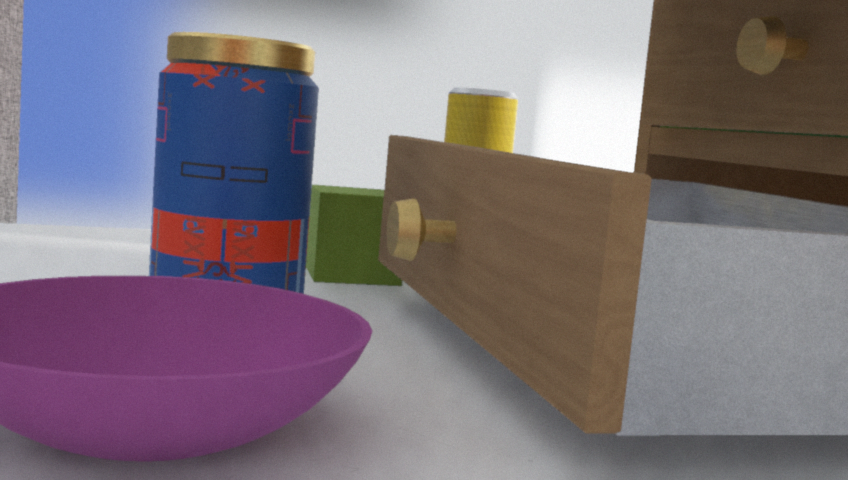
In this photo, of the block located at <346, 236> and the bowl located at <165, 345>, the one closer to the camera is the bowl.
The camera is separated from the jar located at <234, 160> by 0.434m.
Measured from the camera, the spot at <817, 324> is 0.288m away.
